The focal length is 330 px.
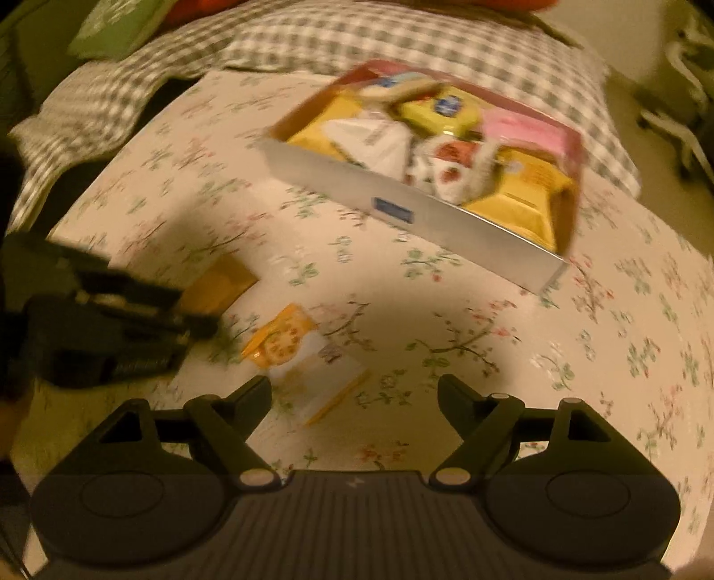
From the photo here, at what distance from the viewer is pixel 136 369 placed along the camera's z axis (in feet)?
0.40

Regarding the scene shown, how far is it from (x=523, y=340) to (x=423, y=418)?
0.292 ft

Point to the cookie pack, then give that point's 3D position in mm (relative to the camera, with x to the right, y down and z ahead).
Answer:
(303,357), at (-30, 33, 197)

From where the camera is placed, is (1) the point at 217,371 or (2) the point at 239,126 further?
(2) the point at 239,126

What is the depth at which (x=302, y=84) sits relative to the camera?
35.2cm

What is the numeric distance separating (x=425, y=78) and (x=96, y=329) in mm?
320

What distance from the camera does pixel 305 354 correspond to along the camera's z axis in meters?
0.20

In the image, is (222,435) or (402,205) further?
(402,205)

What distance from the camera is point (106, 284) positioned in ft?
0.55

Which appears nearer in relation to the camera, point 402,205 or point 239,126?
point 402,205

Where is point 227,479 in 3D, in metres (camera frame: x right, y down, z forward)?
(-0.024, 0.034, 0.054)

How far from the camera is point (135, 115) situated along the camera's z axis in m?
0.31

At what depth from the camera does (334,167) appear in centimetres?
22.9

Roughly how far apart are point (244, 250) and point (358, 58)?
29.2 cm

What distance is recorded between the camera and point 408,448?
7.03 inches

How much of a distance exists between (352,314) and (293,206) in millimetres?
110

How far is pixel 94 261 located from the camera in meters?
0.16

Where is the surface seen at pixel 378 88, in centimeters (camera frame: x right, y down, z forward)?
(2.1, -18.4, 24.2)
